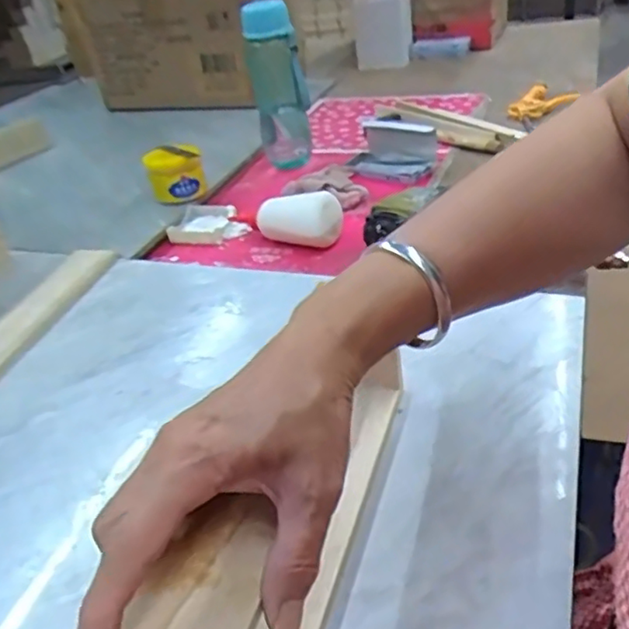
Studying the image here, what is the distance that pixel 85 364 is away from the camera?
1.886 ft

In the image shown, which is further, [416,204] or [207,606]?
[416,204]

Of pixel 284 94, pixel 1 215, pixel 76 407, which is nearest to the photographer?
pixel 76 407

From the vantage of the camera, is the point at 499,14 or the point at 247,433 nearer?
the point at 247,433

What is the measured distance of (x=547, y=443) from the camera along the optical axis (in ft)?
1.40

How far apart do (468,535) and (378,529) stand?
2.18 inches

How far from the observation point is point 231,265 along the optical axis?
2.401ft

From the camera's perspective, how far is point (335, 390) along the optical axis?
275 mm

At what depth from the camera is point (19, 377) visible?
0.57 meters

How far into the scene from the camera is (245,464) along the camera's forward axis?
257 millimetres

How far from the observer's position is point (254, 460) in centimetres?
25.8

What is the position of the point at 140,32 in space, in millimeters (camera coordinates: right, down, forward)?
(-338, -550, 1199)

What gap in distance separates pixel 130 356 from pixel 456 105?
782mm

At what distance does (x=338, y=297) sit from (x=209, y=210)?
59.7 centimetres

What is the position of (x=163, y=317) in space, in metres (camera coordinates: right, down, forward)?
(-0.153, 0.004, 0.622)

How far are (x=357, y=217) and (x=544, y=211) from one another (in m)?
0.49

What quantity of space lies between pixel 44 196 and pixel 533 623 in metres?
0.87

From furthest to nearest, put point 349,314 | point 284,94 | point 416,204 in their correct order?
1. point 284,94
2. point 416,204
3. point 349,314

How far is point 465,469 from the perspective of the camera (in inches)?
16.54

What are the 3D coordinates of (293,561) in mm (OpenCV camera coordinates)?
(-8, 101, 252)

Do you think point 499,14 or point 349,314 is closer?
point 349,314

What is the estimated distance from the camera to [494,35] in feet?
4.66

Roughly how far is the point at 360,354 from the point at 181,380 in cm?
29.0
